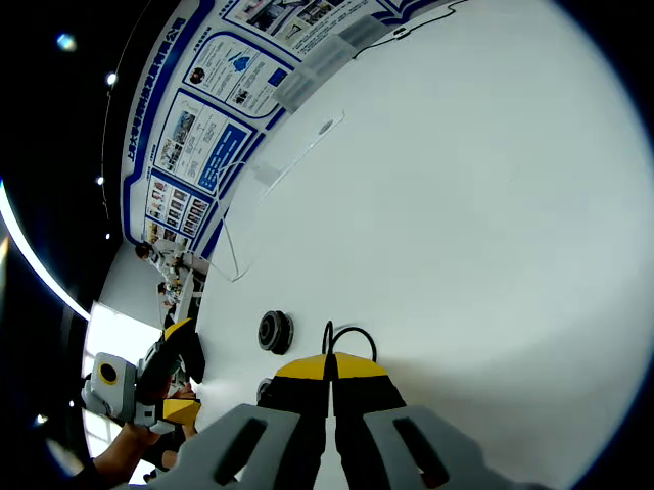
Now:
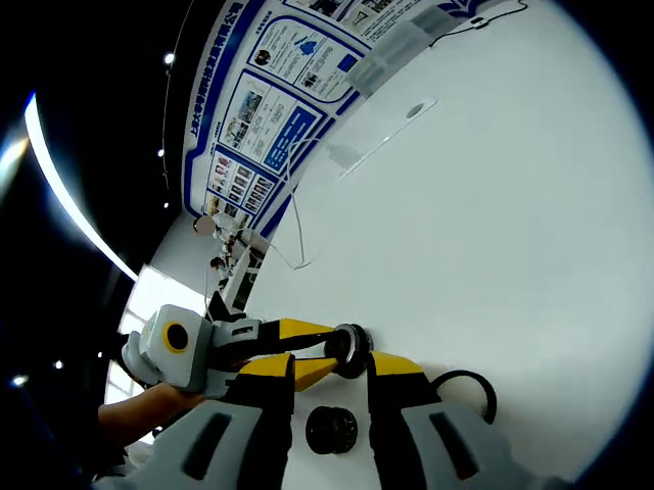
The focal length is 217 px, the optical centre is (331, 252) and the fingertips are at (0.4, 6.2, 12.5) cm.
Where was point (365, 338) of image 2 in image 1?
[286, 321]
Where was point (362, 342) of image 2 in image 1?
[281, 325]
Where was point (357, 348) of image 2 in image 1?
[279, 329]
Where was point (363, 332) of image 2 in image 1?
[284, 317]
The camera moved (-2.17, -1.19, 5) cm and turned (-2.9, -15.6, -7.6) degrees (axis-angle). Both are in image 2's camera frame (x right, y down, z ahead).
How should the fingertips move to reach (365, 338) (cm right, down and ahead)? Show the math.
Match in image 1: (286, 321)
Lens distortion: small
Corrected for the turn = (286, 321) rotated by (2.9, 15.6, 7.6) degrees = (338, 305)
Parallax in y = 305 - 338 = -33 px
Pixels from centre = 305 - 252 = 53 px
Depth = (focal length · move down - pixels from centre · move ahead) / parallax = (217 · (-1.19) - 53 · 5) / (-33) = (-258.23 - 265) / (-33) = -523.23 / (-33) = 15.9 cm
Right of the camera ≈ 2.7 cm
Down from the camera ≈ 6.7 cm
Offset = (right, down, depth) - fingertips = (2.7, 6.7, 15.9) - (0.4, 6.2, 12.5) = (2.3, 0.5, 3.4) cm
Is that point where the fingertips would close? no
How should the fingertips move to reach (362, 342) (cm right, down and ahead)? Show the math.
Match in image 1: (281, 325)
Lens distortion: small
Corrected for the turn = (281, 325) rotated by (2.9, 15.6, 7.6) degrees = (333, 308)
Parallax in y = 308 - 342 = -34 px
Pixels from centre = 308 - 252 = 56 px
Depth = (focal length · move down - pixels from centre · move ahead) / parallax = (217 · (-1.19) - 56 · 5) / (-34) = (-258.23 - 280) / (-34) = -538.23 / (-34) = 15.8 cm
Right of the camera ≈ 2.4 cm
Down from the camera ≈ 7.0 cm
Offset = (right, down, depth) - fingertips = (2.4, 7.0, 15.8) - (0.4, 6.2, 12.5) = (2.0, 0.8, 3.3) cm
Is that point where the fingertips would close? no
